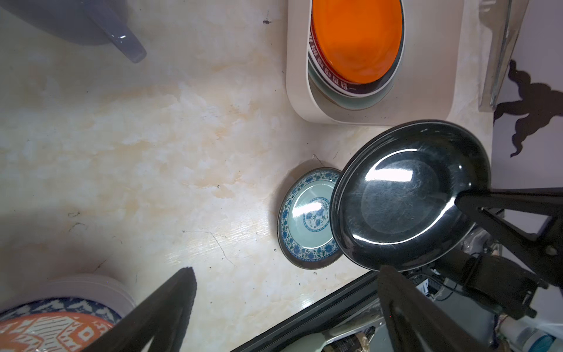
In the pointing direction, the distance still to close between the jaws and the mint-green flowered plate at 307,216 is 7 inches.
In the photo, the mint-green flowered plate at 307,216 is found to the right of the gripper.
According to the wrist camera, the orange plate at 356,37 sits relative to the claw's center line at 5 inches up.
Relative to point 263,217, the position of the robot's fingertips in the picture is lower.
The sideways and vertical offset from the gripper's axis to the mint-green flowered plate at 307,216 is 2 inches right and 4 inches down.
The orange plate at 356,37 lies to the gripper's right.
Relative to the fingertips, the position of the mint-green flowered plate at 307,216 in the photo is higher.
